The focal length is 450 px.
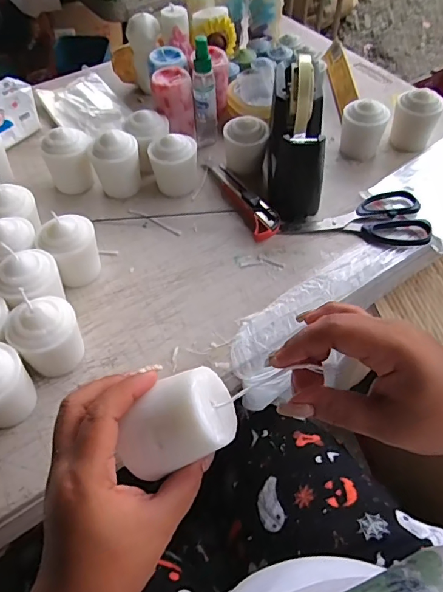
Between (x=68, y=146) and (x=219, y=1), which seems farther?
(x=219, y=1)

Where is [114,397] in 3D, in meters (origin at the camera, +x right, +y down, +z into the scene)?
(-0.060, 0.057, 0.252)

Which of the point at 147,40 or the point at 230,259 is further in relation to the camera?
the point at 147,40

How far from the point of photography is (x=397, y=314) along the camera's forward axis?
0.58 metres

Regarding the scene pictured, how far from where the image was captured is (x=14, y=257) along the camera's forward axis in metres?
0.40

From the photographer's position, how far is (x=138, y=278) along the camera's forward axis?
48.4 cm

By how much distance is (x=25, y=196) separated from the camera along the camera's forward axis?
0.48 m

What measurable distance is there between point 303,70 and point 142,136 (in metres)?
0.20

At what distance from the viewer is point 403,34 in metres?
2.41

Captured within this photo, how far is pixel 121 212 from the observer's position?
0.55m

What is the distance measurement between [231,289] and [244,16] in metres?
0.51

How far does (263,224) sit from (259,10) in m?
0.41

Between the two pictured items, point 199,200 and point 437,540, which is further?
point 199,200

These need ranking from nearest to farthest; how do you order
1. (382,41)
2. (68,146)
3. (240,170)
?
1. (68,146)
2. (240,170)
3. (382,41)

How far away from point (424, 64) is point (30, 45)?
1.90 m

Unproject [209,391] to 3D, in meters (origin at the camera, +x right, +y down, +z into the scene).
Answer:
(-0.007, 0.057, 0.266)

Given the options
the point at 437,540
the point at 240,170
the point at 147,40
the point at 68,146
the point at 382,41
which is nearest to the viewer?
the point at 437,540

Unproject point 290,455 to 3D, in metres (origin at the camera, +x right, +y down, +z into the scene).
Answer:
(0.079, 0.180, 0.506)

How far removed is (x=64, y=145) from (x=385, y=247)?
0.39 m

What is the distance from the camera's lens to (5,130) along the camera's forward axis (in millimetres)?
608

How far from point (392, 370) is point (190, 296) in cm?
26.5

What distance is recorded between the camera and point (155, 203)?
0.56 m

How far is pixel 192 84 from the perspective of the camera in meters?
0.56
